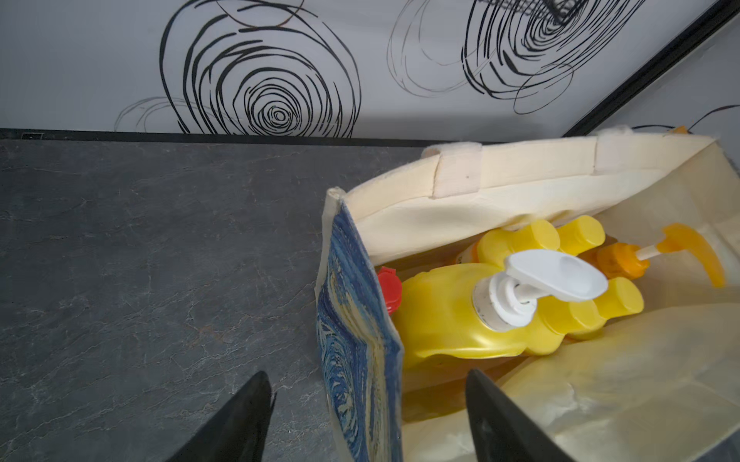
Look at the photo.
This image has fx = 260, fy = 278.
<question>Relative to the small yellow bottle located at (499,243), tell me if the bag located at (633,395) is right or left in the image.
1) right 2) left</question>
<answer>1)</answer>
<question>is the robot hand on the right or left of the yellow cap located at (582,235) in this shot?
1) right 2) left</question>
<answer>2)</answer>
<question>Which vertical direction in image space decreases the gripper's distance from the bag located at (633,395)?
1) down 2) up</question>
<answer>1)</answer>
<question>To reach the yellow cap located at (582,235), which vertical direction in the picture must the bag located at (633,395) travel?
1) up 2) down</question>
<answer>1)</answer>
